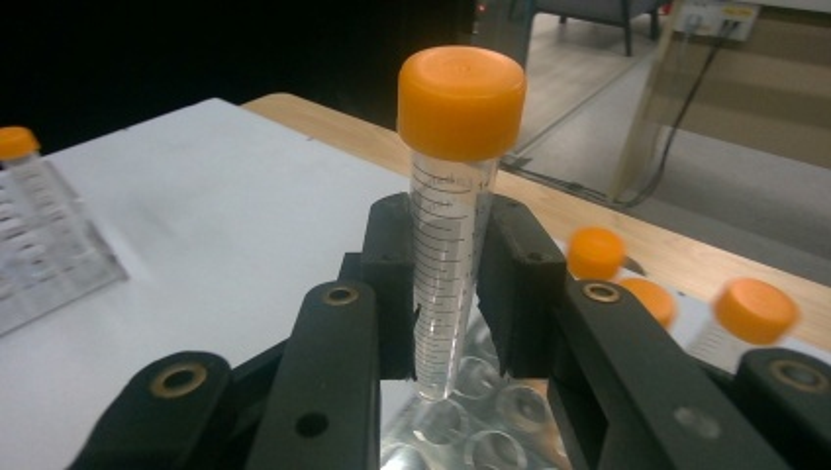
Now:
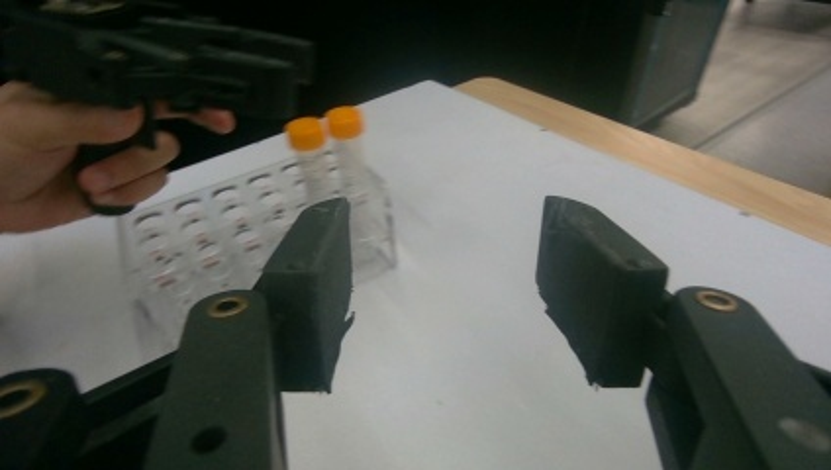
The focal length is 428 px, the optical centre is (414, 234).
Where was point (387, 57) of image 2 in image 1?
[214, 76]
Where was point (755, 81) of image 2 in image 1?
[568, 88]
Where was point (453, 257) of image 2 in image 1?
[189, 263]
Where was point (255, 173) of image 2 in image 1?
out of view
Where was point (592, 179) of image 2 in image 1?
[339, 180]
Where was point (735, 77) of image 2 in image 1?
[554, 85]
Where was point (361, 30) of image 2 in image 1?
[179, 48]
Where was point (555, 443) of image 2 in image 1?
hidden
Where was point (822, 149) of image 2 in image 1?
[615, 143]
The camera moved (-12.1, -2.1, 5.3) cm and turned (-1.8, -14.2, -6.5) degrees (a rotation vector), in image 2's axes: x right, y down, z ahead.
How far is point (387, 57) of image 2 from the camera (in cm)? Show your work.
In image 1: (214, 76)
Lens distortion: small
With the camera's turn undone = (214, 76) rotated by (1.8, 14.2, 6.5) degrees = (348, 58)
Parallax in x = 348 − 387 = -39 px
Pixels from centre = 348 − 414 = -66 px
Depth = (focal length × move right − pixels from centre × move ahead) ÷ parallax = (428 × (-12.1) − (-66) × 5.3) ÷ (-39) = (-5178.8 − (-349.8)) ÷ (-39) = -4829 ÷ (-39) = 123.8 cm
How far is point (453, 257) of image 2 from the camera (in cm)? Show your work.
In image 1: (189, 263)
Lens distortion: small
With the camera's turn undone = (189, 263) rotated by (1.8, 14.2, 6.5) degrees = (310, 230)
Parallax in x = 310 − 453 = -143 px
Pixels from centre = 310 − 414 = -104 px
Depth = (focal length × move right − pixels from centre × move ahead) ÷ parallax = (428 × (-12.1) − (-104) × 5.3) ÷ (-143) = (-5178.8 − (-551.2)) ÷ (-143) = -4627.6 ÷ (-143) = 32.4 cm
